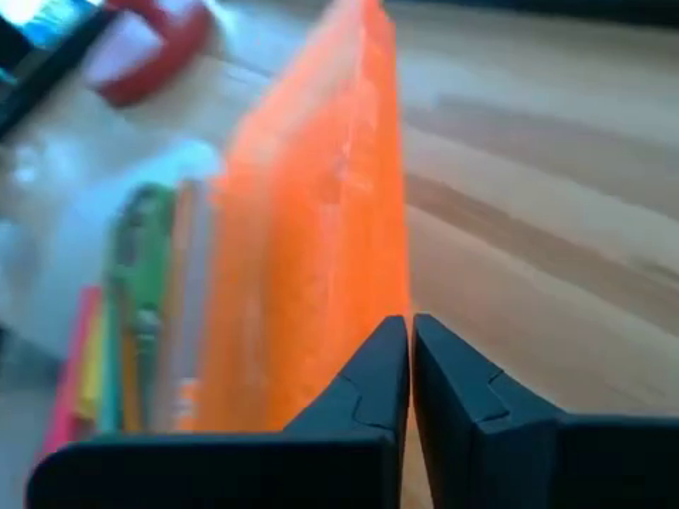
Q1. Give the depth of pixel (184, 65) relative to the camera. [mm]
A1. Roughly 437 mm

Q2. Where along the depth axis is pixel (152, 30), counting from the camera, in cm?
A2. Roughly 44.3 cm

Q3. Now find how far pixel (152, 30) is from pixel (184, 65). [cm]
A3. Roughly 4.9 cm

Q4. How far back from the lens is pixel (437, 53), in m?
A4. Roughly 0.275 m

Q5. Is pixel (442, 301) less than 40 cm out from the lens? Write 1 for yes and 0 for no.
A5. 1

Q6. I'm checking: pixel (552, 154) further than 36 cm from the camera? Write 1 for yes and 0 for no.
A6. 0

